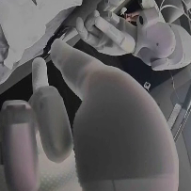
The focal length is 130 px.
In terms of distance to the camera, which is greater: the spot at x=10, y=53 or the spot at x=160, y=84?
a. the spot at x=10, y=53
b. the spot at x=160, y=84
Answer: b. the spot at x=160, y=84
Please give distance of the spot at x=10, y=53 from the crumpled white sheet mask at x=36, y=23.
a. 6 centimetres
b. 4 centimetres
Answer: a. 6 centimetres
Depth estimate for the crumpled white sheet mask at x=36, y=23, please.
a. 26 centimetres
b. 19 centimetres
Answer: b. 19 centimetres
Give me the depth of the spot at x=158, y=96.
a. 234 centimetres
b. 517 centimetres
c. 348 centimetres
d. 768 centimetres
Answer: a. 234 centimetres
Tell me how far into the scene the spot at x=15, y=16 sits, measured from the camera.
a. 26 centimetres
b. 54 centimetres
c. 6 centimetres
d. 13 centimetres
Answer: d. 13 centimetres
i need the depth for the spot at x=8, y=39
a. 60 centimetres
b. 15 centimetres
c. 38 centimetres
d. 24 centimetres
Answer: b. 15 centimetres
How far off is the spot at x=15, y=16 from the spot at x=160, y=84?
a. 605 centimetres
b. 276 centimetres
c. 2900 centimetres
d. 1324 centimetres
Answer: b. 276 centimetres
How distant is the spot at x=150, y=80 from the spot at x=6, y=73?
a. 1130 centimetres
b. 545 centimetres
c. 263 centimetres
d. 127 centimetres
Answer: c. 263 centimetres
